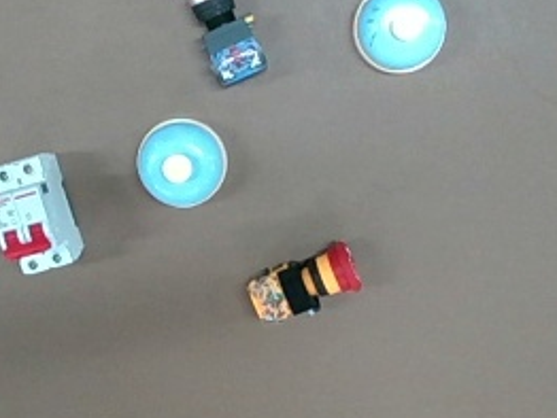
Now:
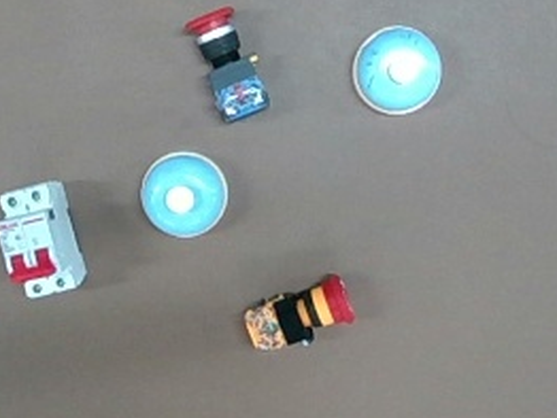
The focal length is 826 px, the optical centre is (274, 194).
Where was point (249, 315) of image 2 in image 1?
[253, 285]
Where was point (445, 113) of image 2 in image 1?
[451, 71]
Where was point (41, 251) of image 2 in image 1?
[35, 226]
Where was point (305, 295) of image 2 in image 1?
[309, 264]
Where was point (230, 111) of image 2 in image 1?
[227, 75]
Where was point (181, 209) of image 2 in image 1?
[179, 178]
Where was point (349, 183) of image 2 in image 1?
[353, 146]
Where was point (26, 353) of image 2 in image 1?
[25, 330]
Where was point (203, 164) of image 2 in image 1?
[200, 131]
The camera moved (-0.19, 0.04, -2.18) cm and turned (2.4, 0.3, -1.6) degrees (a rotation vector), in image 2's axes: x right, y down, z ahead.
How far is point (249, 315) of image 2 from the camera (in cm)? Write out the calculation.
In image 1: (253, 285)
Lens distortion: small
Corrected for the turn = (253, 285) rotated by (-2.4, -0.3, 1.6) degrees = (246, 320)
Disparity in y = 320 - 315 = 5 px, too small to triangulate
Estimated depth: about 61.3 cm
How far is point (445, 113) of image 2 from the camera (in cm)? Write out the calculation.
In image 1: (451, 71)
Lens distortion: small
Corrected for the turn = (451, 71) rotated by (-2.4, -0.3, 1.6) degrees = (448, 111)
Disparity in x = 448 - 445 = 3 px, too small to triangulate
Estimated depth: about 61.5 cm
